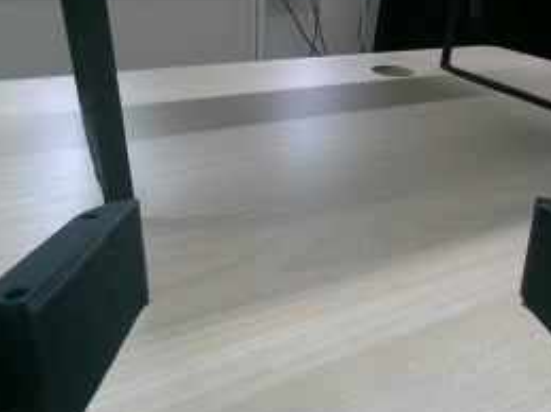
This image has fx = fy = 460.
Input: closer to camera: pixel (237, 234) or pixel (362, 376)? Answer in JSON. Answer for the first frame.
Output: {"result": "pixel (362, 376)"}
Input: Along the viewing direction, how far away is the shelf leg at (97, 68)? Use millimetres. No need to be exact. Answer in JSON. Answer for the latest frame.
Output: {"result_mm": 175}
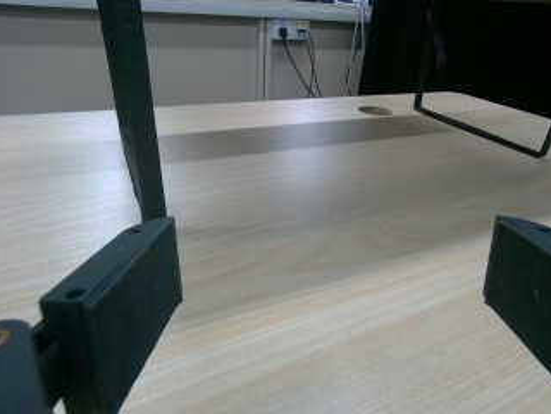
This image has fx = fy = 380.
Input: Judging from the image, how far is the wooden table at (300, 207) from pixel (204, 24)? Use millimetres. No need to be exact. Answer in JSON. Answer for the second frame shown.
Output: {"result_mm": 1379}
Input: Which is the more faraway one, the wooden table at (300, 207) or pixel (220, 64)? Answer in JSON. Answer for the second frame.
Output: {"result": "pixel (220, 64)"}
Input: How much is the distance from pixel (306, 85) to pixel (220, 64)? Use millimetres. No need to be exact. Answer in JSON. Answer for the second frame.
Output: {"result_mm": 441}
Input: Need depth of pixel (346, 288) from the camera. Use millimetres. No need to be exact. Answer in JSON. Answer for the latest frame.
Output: {"result_mm": 189}
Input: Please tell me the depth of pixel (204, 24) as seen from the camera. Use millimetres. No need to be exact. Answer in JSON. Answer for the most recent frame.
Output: {"result_mm": 1429}
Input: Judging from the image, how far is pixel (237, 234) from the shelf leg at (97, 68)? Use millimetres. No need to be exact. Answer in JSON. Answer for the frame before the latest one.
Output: {"result_mm": 96}
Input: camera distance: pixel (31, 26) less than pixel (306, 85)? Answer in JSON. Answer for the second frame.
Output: {"result": true}
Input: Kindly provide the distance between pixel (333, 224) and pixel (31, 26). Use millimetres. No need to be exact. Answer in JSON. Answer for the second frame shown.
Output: {"result_mm": 1407}
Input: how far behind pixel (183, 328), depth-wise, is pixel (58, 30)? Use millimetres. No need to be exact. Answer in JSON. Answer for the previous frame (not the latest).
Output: {"result_mm": 1177}
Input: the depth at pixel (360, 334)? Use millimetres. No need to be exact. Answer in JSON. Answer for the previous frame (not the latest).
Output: {"result_mm": 169}
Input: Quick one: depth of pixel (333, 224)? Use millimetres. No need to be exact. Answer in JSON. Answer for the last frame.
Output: {"result_mm": 247}
